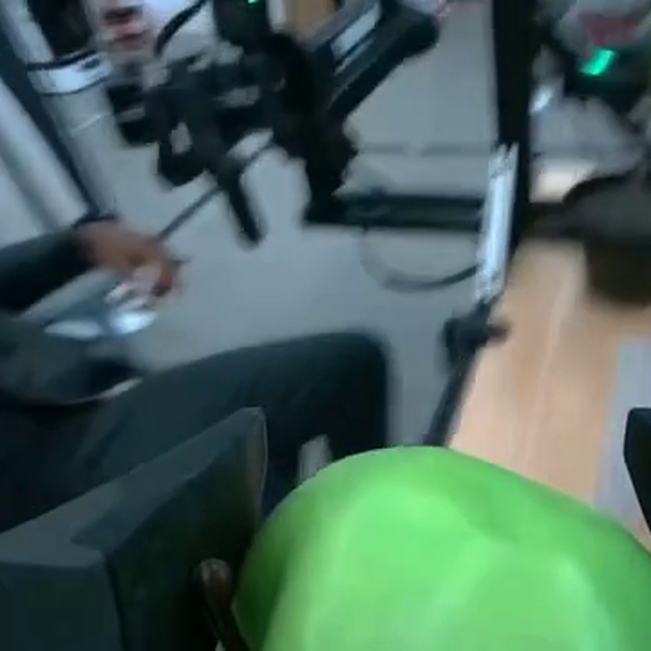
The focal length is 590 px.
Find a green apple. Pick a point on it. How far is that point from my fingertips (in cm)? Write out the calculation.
Where the fingertips would meet: pixel (458, 430), depth ≈ 10.9 cm
Green apple: pixel (425, 554), depth ≈ 7.3 cm
Forward = object depth - fingertip depth = 7.3 - 10.9 = -3.6 cm
Right of the fingertips ≈ -0.7 cm
Down from the fingertips ≈ 0.9 cm
Total distance = √(forward² + right² + down²) = √((-3.6)² + (-0.7)² + 0.9²) = 3.8 cm
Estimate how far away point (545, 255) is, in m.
0.62
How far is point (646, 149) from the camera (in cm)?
55.3
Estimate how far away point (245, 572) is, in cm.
8.8
